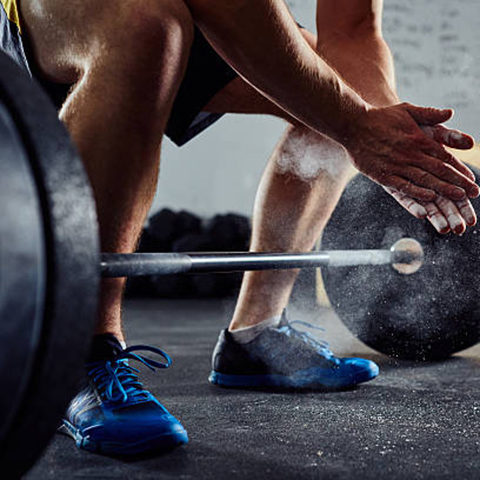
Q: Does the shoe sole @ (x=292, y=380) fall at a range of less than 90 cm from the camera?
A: No.
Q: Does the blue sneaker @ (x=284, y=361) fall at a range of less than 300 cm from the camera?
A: Yes.
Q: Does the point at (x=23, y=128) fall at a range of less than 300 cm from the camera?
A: Yes.
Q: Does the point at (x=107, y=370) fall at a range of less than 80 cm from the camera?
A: No.
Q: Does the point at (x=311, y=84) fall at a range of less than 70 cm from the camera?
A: No.
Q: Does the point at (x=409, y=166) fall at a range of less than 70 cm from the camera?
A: No.
